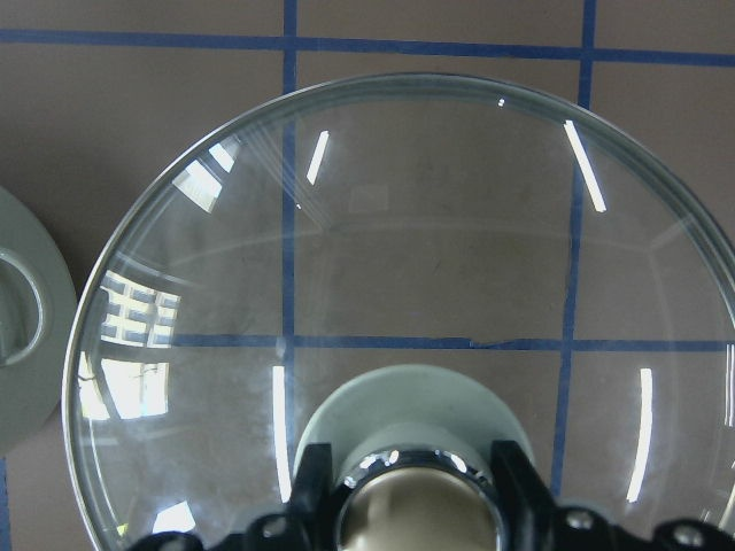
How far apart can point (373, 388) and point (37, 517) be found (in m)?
0.458

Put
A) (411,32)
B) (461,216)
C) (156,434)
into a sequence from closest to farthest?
(156,434), (461,216), (411,32)

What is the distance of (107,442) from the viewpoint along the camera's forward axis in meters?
0.201

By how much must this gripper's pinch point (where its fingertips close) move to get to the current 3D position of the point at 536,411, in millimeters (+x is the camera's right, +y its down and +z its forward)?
(130, 61, 300)

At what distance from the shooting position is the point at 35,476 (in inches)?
17.65

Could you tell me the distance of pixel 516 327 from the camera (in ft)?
1.476

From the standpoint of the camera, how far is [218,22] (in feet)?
1.334

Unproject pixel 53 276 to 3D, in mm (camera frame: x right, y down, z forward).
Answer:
(-227, 3, 374)

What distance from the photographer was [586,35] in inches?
16.47

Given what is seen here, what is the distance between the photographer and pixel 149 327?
221 millimetres

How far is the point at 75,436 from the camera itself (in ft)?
0.623

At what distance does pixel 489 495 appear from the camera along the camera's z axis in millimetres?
129

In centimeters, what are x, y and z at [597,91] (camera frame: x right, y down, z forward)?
(17.9, -14.5, 42.5)

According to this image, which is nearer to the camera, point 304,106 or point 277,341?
point 304,106

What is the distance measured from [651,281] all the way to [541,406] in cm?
14.0

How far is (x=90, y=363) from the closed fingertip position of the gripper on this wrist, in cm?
12.6

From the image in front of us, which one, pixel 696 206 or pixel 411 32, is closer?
pixel 696 206

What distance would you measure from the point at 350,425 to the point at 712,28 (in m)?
0.457

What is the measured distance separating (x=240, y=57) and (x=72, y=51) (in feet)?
0.420

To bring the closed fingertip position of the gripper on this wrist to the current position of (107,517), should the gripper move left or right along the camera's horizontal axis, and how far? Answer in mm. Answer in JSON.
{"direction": "left", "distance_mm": 108}

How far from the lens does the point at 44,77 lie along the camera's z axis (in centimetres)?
40.7

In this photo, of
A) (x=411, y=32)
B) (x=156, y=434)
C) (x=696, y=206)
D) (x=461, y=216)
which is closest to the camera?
(x=696, y=206)

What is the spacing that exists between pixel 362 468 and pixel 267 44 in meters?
0.368

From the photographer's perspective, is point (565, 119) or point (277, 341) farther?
point (277, 341)

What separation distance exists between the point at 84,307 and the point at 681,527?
189 mm

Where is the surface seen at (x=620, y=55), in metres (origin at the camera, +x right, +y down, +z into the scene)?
(0.196, -0.173, 0.422)

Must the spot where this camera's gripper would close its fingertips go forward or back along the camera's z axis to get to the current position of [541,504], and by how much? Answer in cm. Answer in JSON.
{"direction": "back", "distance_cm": 4.1}
